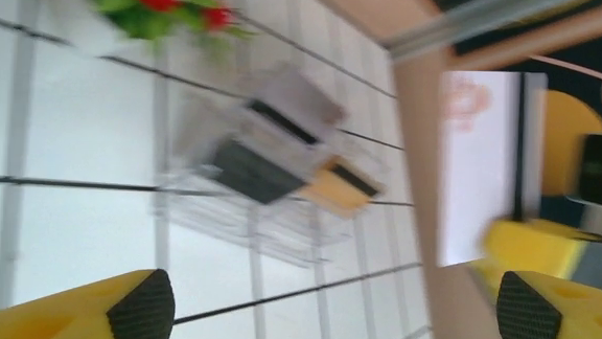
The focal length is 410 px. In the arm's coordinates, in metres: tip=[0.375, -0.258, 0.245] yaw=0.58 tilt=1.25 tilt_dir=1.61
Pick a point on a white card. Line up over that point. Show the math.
White card: at (480, 168)
Where the gripper would land: left of the image
Error right in the image ≈ 0.095 m
Error up in the image ≈ 0.062 m
Image right, in the arm's axes = (cos(yaw), sin(yaw)) = (cos(0.58), sin(0.58)) = (0.836, 0.548)
Image up, in the arm's axes = (-sin(yaw), cos(yaw)) = (-0.548, 0.836)
Move = error right · image right + error up · image up = 0.095 · (0.836, 0.548) + 0.062 · (-0.548, 0.836) = (0.045, 0.104) m
New position = tip + move = (0.375, -0.258) + (0.045, 0.104) = (0.420, -0.154) m
Length of the move = √(0.045² + 0.104²) = 0.113 m
Lined up already (within 0.02 m)? 0.113 ≥ 0.02, so no
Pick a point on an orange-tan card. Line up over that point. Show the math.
Orange-tan card: at (342, 186)
Where the gripper would land: left of the image
Error right in the image ≈ 0.240 m
Error up in the image ≈ 0.136 m
Image right, in the arm's axes = (cos(yaw), sin(yaw)) = (cos(0.58), sin(0.58)) = (0.836, 0.548)
Image up, in the arm's axes = (-sin(yaw), cos(yaw)) = (-0.548, 0.836)
Move = error right · image right + error up · image up = 0.240 · (0.836, 0.548) + 0.136 · (-0.548, 0.836) = (0.126, 0.245) m
New position = tip + move = (0.375, -0.258) + (0.126, 0.245) = (0.501, -0.013) m
Length of the move = √(0.126² + 0.245²) = 0.276 m
Lined up already (within 0.02 m)? 0.276 ≥ 0.02, so no
